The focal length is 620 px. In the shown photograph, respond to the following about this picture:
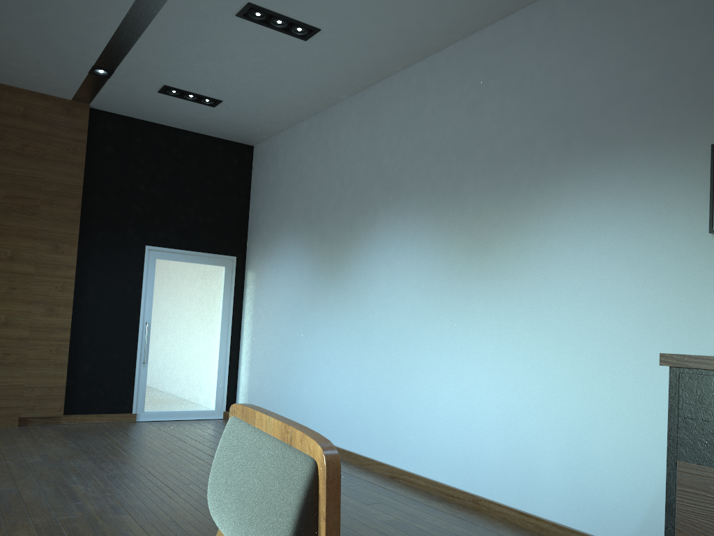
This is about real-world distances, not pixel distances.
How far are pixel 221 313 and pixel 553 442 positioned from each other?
5.23 meters

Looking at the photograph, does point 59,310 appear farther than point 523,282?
Yes

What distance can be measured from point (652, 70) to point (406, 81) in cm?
250

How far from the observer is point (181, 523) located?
12.6ft

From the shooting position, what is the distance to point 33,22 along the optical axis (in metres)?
5.27

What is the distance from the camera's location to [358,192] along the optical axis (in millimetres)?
6237

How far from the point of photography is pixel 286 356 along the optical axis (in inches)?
284

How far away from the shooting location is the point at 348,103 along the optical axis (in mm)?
6533

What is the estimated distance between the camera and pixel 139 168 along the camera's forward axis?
300 inches

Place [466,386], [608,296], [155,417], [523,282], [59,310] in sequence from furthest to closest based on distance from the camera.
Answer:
1. [155,417]
2. [59,310]
3. [466,386]
4. [523,282]
5. [608,296]

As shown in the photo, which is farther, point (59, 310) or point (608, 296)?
point (59, 310)

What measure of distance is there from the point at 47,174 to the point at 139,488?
4.12 meters

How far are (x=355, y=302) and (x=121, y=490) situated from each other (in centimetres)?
271

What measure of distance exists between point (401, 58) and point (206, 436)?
14.5 feet

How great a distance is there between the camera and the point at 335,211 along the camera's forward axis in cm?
657

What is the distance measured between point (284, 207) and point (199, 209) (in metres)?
1.26

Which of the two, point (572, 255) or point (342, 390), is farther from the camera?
point (342, 390)

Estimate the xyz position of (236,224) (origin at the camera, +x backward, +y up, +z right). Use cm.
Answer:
(-833, 97, -162)

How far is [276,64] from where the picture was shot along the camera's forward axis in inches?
229

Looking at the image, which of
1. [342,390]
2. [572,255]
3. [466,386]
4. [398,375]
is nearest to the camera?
[572,255]

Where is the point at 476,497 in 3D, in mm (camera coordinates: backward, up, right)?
(-4533, -1477, 878)

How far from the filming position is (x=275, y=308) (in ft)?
24.8

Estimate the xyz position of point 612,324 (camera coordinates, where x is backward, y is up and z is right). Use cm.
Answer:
(-377, -17, 156)
